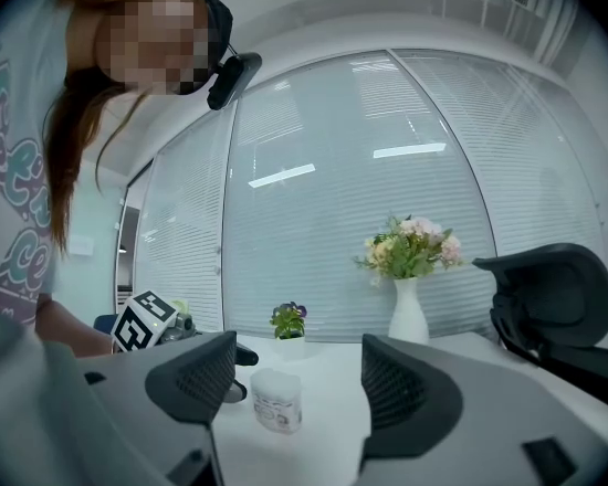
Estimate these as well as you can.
**Estimate how far from the lens the container at pixel x=276, y=402 is. Use centimetres.**
15.7cm

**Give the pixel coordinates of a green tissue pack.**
no green tissue pack visible

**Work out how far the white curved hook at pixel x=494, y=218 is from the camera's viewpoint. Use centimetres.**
not visible

